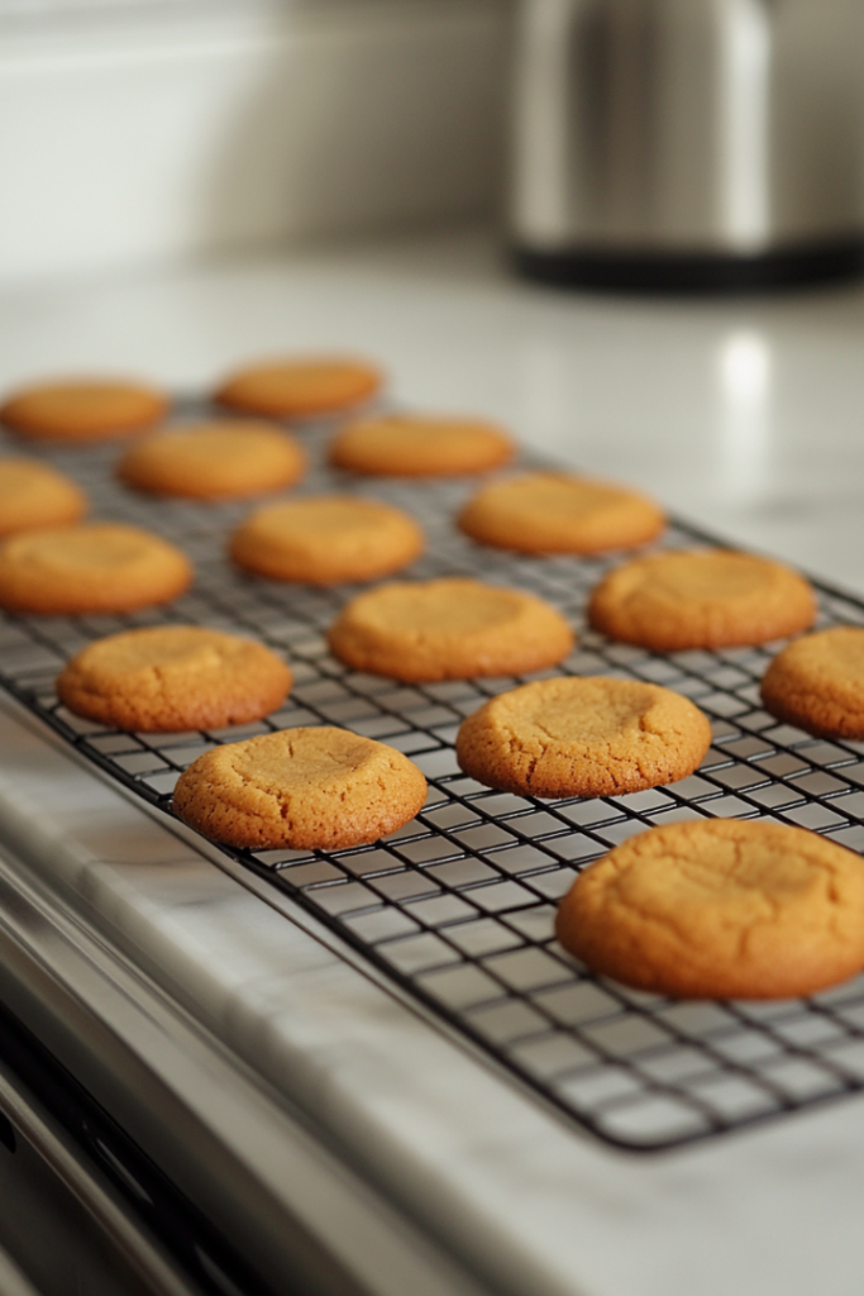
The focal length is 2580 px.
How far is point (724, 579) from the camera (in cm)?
75.9
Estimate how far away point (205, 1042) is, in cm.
56.9
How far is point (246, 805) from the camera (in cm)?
61.9
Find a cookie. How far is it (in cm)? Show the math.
Pixel: (583, 738)
Edge pixels: (456, 743), (710, 733)
Size in pixels = √((710 - 456)² + (743 - 733)²) = 254 px
Actual size ≈ 6.4 cm
Distance from the camera = focal length × actual size / size in pixels = 2580 × 6.4 / 254 = 65.0 cm
